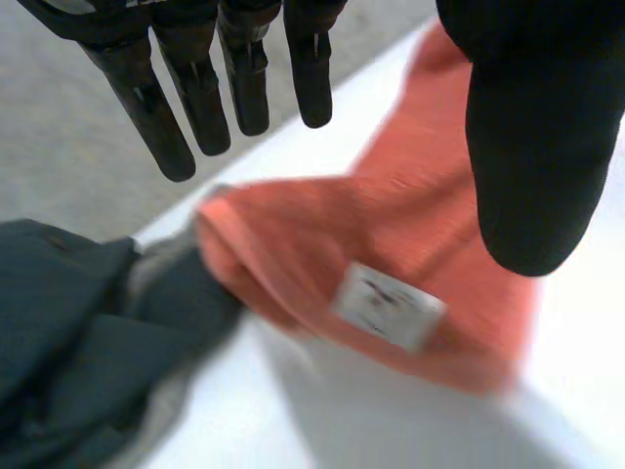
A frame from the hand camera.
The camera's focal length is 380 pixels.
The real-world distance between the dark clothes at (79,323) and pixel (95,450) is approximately 0.090 metres.
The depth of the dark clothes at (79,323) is 0.279 metres.
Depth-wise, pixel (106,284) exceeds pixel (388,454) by 0.148 metres.
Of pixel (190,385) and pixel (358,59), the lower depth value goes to pixel (190,385).
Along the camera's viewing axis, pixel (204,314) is 0.275 metres out.
